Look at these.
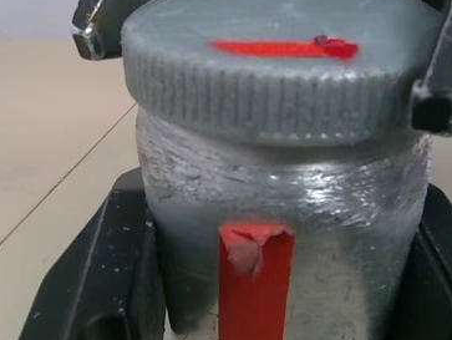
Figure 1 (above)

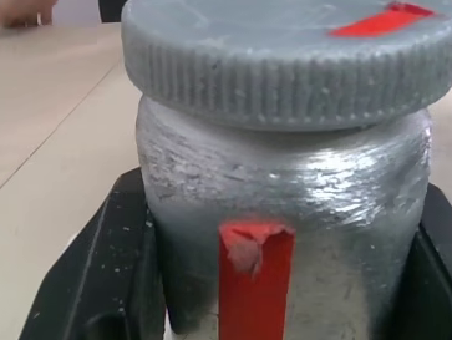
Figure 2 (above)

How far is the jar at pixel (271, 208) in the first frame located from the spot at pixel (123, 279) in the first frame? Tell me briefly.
Estimated: 0.8 in.

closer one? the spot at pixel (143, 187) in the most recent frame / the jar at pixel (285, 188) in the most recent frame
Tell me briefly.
I'd say the jar at pixel (285, 188) in the most recent frame.

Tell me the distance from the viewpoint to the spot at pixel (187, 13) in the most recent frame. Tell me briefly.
2.5 in.

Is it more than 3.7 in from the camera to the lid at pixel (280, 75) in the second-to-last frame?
no

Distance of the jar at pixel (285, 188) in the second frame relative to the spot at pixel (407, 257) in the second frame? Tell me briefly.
Just about 1.1 in.

